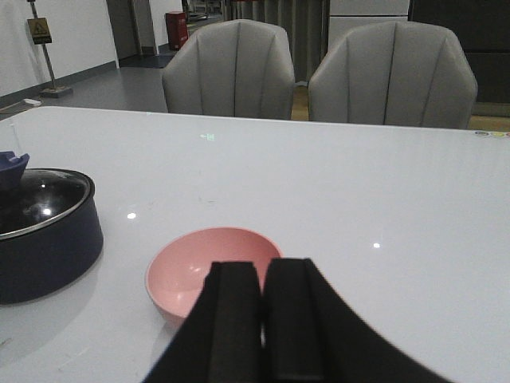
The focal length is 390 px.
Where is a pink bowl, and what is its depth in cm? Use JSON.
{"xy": [176, 274], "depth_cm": 40.9}
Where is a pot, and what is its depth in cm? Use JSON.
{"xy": [50, 229], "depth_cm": 40.1}
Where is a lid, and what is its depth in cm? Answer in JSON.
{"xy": [49, 195], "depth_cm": 44.9}
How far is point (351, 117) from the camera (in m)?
1.295
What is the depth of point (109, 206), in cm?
60.2
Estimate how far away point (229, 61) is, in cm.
142.5
